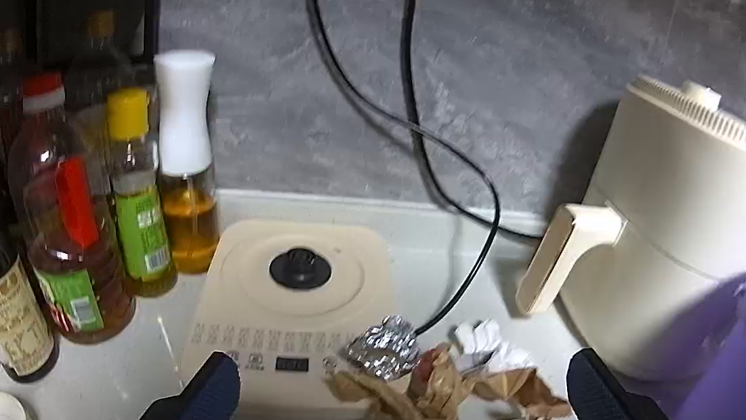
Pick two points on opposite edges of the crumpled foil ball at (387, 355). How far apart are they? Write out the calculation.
True span ≈ 4.0 cm
Endpoints: (367, 328), (404, 377)
Span in the image = √((404 - 367)² + (377 - 328)²) = 61 px
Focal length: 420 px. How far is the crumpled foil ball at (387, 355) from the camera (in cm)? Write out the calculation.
Depth = focal length · true span / span in the image = 420 · 4.0 / 61 = 27.5 cm
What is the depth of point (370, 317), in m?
0.337
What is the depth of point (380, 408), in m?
0.241
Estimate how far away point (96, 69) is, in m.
0.265
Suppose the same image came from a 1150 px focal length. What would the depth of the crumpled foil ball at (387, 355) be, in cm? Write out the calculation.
Depth = focal length · true span / span in the image = 1150 · 4.0 / 61 = 75.4 cm
